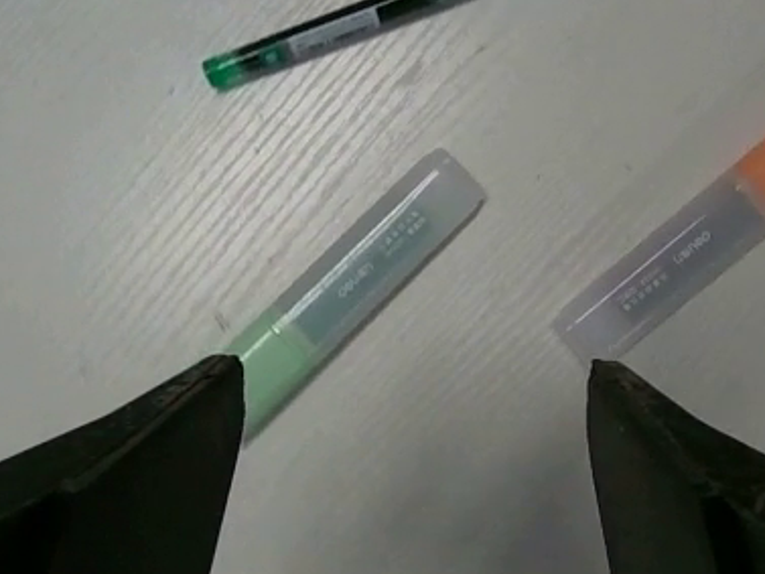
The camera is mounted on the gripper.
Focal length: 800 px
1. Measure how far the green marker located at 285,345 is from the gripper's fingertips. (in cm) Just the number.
10.6
